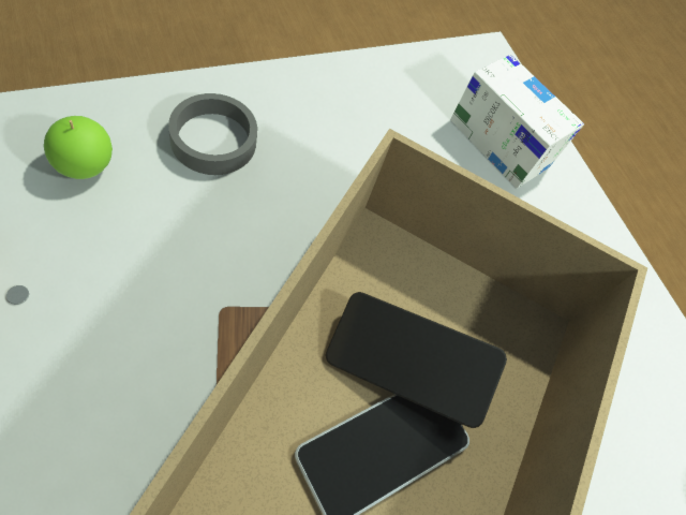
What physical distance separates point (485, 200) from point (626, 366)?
24.1cm

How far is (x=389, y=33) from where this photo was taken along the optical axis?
203.0 centimetres

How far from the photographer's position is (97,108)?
0.636m

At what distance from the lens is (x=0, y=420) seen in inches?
18.67

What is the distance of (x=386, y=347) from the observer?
53.1cm

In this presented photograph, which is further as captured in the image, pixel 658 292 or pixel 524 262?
pixel 658 292

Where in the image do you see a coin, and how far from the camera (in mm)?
[17,294], 523 mm

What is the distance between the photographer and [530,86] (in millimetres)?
664

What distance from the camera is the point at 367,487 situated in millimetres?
491

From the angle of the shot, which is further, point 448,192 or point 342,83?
point 342,83

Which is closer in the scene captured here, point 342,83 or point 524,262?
point 524,262

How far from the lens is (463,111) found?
27.63 inches

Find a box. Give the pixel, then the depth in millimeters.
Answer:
[515, 120], 647 millimeters

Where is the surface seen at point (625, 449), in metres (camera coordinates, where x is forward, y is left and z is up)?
(0.565, -0.270, -0.183)

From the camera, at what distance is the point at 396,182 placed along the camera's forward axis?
1.907ft

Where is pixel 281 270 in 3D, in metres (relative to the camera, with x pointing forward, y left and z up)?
(0.586, 0.061, -0.013)

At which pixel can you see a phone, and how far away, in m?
[417, 358], 0.523 m

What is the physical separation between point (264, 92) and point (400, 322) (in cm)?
33.0

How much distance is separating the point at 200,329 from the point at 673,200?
1.835 m

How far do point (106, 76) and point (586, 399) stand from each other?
5.398 ft
